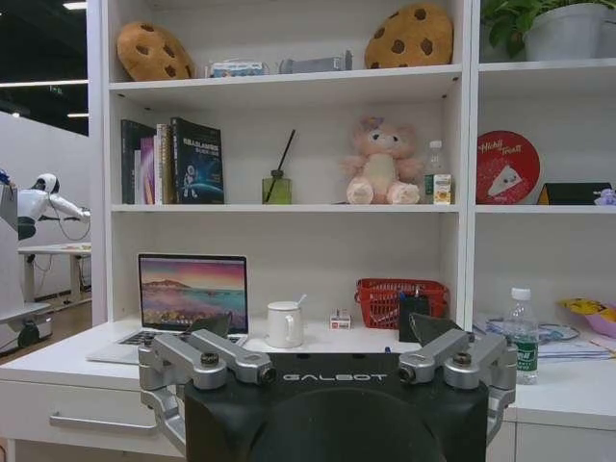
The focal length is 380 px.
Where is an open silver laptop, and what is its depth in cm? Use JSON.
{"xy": [193, 292], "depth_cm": 97.5}
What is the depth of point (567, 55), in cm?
91.9
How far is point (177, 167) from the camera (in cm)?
110.1
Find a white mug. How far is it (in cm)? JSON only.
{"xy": [284, 324], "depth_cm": 89.4}
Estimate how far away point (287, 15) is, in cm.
121.9
